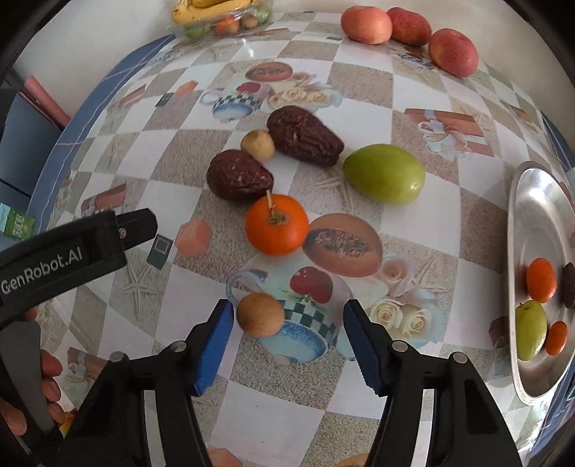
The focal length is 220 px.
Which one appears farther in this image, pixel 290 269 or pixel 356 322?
pixel 290 269

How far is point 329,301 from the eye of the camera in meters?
0.130

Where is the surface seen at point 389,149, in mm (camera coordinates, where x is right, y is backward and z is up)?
(62, -114, 59)

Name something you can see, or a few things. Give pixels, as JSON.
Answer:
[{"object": "metal tray", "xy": [531, 215]}]

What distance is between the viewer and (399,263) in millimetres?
130

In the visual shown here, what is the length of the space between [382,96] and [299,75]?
87 mm

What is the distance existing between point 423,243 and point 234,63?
0.285 meters

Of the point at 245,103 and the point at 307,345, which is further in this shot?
the point at 245,103

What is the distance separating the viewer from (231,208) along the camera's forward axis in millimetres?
153

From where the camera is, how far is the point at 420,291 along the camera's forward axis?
124mm

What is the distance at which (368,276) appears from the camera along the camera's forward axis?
5.16 inches

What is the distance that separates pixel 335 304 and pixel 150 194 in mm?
176

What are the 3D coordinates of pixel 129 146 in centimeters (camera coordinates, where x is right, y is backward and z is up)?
(-18.4, -19.0, 11.9)

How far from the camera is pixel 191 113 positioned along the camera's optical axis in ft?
0.608

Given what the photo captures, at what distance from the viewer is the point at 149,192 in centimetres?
16.7

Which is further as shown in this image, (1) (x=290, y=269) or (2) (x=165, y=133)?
(2) (x=165, y=133)

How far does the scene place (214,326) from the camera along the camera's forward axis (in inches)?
3.45

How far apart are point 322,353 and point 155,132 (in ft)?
0.862
